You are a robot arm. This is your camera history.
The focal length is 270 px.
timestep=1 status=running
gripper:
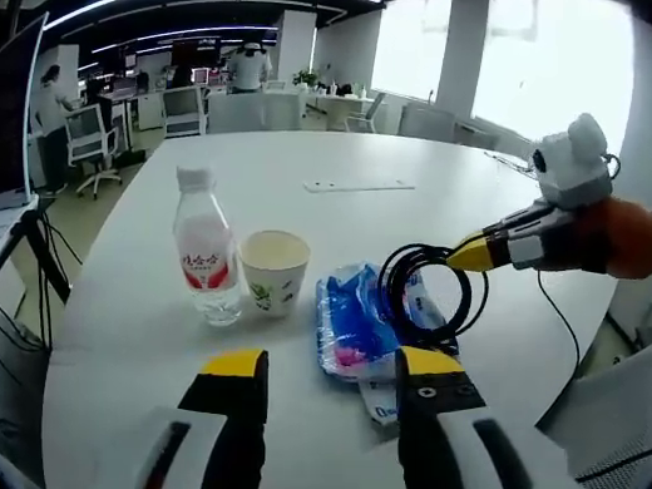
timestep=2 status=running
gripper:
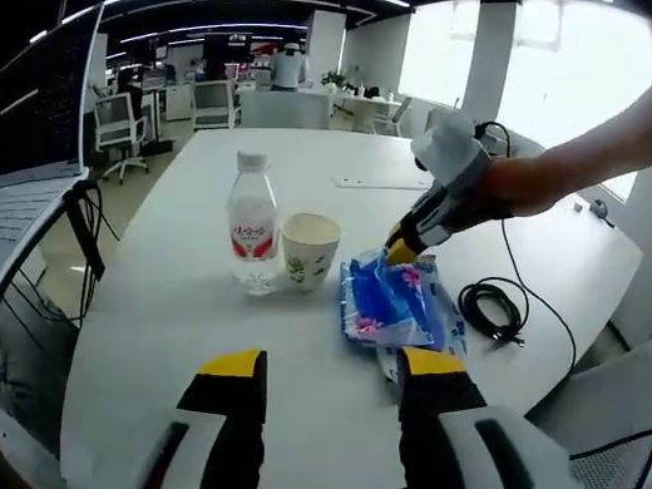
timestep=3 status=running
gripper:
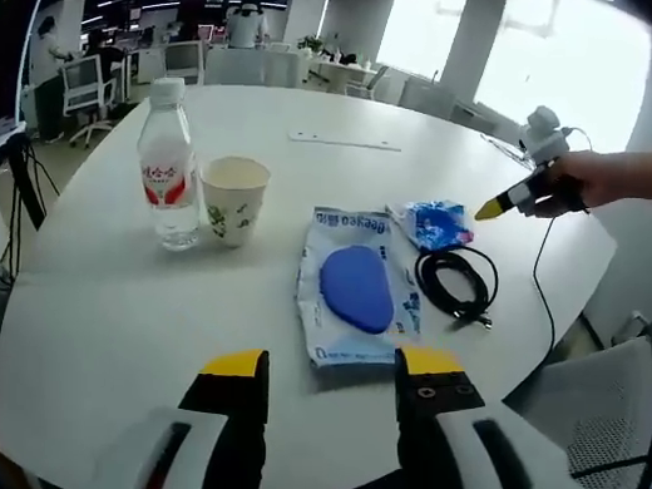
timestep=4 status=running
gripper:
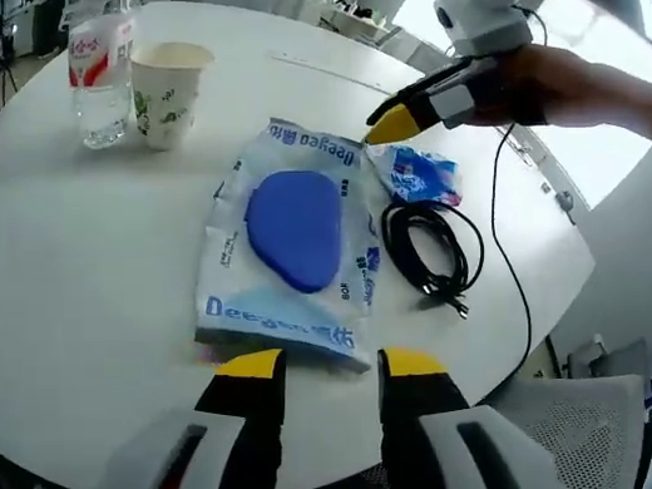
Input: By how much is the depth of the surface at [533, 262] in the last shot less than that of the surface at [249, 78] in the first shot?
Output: 180.8 cm
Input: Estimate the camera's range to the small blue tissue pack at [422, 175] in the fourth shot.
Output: 30.8 cm
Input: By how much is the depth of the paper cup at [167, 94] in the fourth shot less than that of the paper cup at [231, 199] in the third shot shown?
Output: 9.1 cm
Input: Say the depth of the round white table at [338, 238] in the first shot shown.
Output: 43.3 cm
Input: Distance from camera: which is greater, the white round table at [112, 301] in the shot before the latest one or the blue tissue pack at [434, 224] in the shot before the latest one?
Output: the blue tissue pack
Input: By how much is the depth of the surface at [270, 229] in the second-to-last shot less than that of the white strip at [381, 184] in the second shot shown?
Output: 34.1 cm
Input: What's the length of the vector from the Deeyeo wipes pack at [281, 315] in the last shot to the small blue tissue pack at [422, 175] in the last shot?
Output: 25.2 cm
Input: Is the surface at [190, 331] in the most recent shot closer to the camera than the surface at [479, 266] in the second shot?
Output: yes
